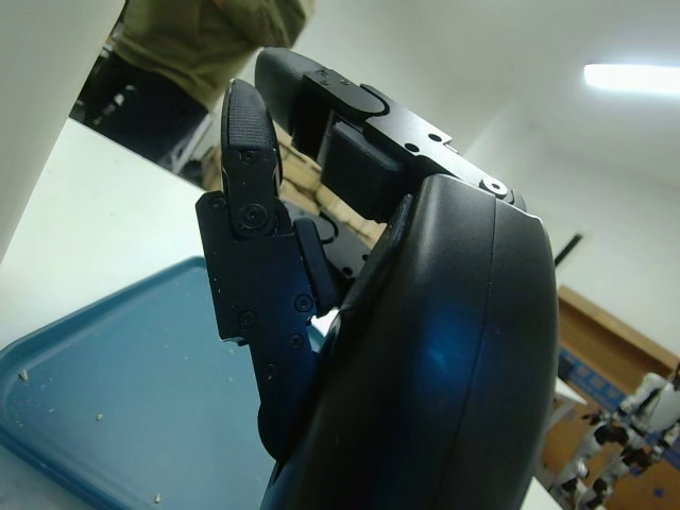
**Locate the tray with one point.**
column 95, row 404

**Which of point column 596, row 386 and point column 139, row 325 is the camera farther from?**
point column 596, row 386

**Give me the depth of point column 94, row 361. (in mm)**
177

